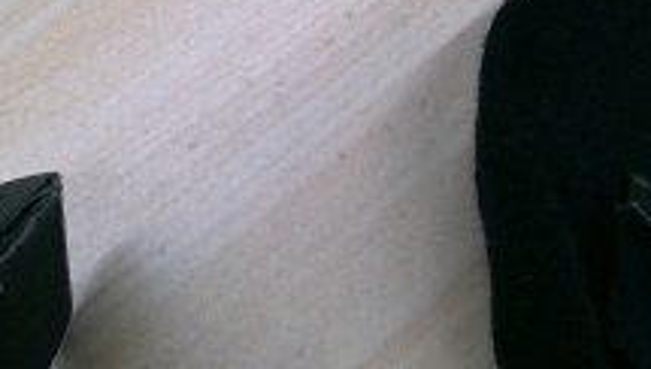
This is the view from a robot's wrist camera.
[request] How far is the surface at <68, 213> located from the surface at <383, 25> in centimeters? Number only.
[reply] 6.6
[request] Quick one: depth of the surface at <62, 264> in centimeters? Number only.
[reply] 8.7
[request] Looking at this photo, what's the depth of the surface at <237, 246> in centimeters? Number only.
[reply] 10.7
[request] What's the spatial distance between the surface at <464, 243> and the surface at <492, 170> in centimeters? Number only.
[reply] 1.6
